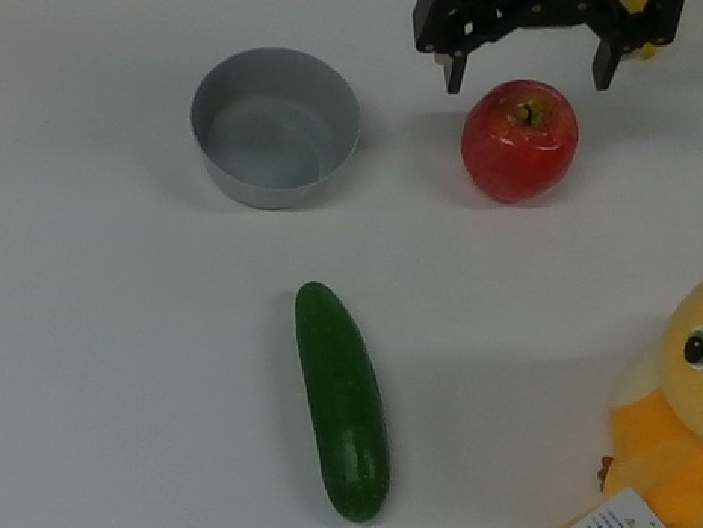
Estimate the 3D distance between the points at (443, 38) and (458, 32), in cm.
1.0
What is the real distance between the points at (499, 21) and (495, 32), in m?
0.009
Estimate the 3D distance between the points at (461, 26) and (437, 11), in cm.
4.2
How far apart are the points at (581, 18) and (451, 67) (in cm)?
8.8
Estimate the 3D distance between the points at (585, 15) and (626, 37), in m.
0.043
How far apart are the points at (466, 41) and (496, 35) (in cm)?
2.0
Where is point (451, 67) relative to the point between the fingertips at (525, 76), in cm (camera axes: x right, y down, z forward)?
-5.1, -0.2, -2.0
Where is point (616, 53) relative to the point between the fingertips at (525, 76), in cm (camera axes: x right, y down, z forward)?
4.6, -0.7, -3.7
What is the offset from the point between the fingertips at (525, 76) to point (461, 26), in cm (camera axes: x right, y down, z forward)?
-4.8, -2.3, -3.8
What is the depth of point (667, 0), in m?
0.775
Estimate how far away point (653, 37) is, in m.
0.804
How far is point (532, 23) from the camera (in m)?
0.794
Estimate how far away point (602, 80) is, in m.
0.843
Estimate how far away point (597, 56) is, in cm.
84.5
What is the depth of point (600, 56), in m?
0.840
